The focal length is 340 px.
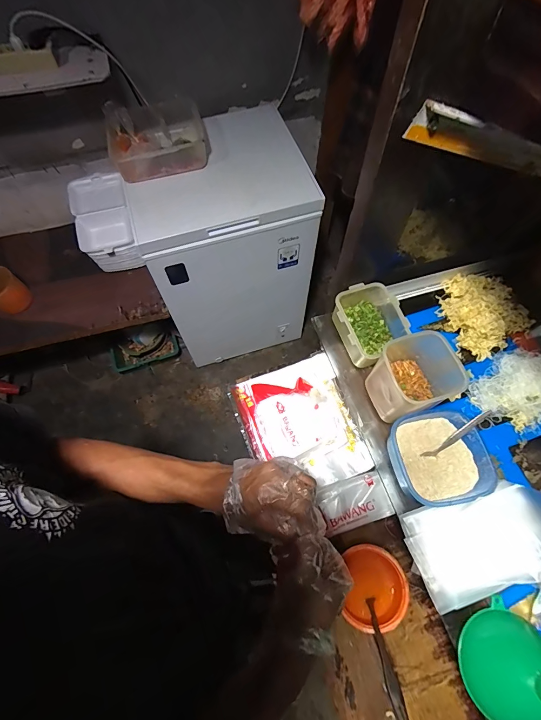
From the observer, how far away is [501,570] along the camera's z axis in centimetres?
43.2

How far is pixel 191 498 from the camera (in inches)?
16.53

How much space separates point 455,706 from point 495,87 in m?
1.069

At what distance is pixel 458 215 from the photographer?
83.6 centimetres

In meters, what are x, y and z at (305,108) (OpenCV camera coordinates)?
(0.131, -0.939, 1.295)

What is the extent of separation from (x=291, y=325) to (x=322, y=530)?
1.225 metres

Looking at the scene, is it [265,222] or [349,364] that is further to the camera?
[265,222]

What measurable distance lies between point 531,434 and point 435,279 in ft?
0.971

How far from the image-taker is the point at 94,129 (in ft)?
3.522

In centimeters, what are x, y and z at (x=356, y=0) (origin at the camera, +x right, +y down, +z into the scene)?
(21.2, -89.0, 86.2)

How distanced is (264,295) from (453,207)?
2.261 feet

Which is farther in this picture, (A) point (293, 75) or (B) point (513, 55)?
(A) point (293, 75)

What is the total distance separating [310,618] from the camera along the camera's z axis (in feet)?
1.075

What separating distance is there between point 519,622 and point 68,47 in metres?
1.491

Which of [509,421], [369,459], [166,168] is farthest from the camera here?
[166,168]

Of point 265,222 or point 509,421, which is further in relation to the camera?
point 265,222

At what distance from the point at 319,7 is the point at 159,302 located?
0.942m

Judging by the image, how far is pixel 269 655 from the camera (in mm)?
328

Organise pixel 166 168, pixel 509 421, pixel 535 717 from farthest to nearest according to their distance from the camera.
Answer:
1. pixel 166 168
2. pixel 509 421
3. pixel 535 717

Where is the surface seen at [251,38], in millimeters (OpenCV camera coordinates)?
(-55, -916, 986)

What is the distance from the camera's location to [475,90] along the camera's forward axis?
2.299ft

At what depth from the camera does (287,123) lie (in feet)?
4.358

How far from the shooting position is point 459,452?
1.600ft
